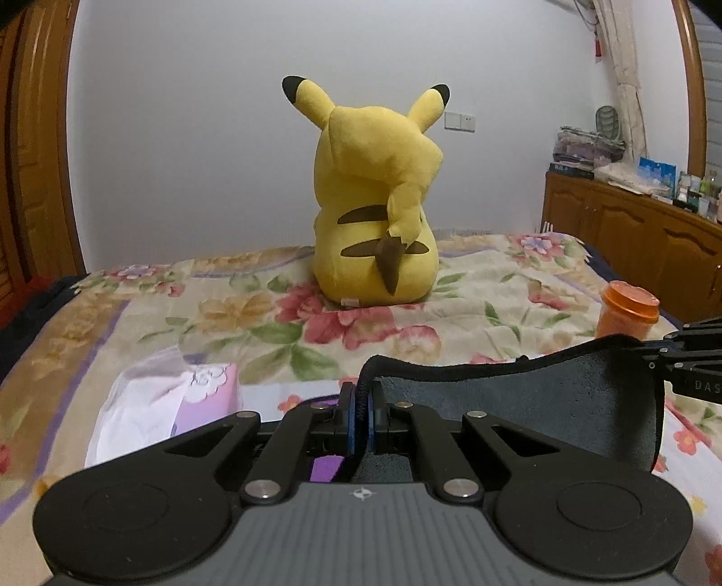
**Measure the straight-line distance from the flowered bedspread at (271, 325) to the spot at (632, 230). Answer in m.**
The straight-line distance between the flowered bedspread at (271, 325) and the spot at (632, 230) is 1.481 m.

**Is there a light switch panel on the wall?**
Yes, there is.

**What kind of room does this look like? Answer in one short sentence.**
It looks like a bedroom.

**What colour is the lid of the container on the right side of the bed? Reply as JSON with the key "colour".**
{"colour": "orange"}

